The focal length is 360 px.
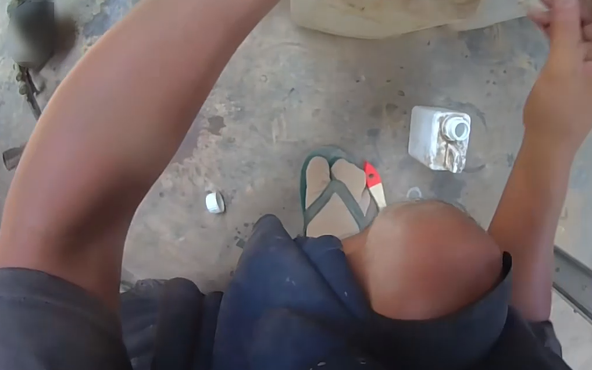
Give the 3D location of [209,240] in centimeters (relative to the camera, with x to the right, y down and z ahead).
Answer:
(-15.5, 9.9, 62.3)

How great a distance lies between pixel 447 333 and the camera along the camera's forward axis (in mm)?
164

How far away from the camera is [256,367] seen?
7.33 inches

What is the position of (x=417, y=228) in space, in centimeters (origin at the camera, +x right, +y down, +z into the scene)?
(7.1, 2.6, 20.2)

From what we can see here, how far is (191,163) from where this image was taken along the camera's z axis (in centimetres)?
58.3

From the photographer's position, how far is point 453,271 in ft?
0.587

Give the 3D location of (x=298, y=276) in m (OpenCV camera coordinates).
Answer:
(0.001, 0.062, 0.239)

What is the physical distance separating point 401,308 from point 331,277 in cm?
6.0

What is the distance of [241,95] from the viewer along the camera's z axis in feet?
1.832

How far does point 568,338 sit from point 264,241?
106.1 centimetres

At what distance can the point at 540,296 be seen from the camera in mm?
283

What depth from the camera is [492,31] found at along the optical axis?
1.760 feet

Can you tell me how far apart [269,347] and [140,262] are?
1.677 ft

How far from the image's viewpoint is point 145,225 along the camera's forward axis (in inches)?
23.69

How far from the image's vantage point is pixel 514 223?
273 mm

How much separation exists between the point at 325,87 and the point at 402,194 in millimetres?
234
